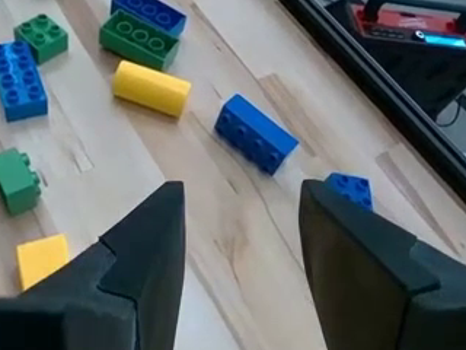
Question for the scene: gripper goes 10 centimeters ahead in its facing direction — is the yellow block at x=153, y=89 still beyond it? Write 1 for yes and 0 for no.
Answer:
1
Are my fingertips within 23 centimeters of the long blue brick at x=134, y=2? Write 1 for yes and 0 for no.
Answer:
0
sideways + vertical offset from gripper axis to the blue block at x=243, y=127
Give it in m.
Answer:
It's 0.03 meters right and 0.08 meters down in the gripper's frame.
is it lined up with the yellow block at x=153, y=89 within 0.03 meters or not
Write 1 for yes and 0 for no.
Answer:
0
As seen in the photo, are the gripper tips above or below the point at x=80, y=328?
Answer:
In the photo, the gripper tips are above the point at x=80, y=328.
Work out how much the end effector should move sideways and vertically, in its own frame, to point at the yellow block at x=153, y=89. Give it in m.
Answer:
Go 0.04 meters left and 0.05 meters down.
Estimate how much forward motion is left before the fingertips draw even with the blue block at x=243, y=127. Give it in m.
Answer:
Still 0.25 meters.
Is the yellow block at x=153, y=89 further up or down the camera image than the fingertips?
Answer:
In the camera image, the yellow block at x=153, y=89 appears further up.
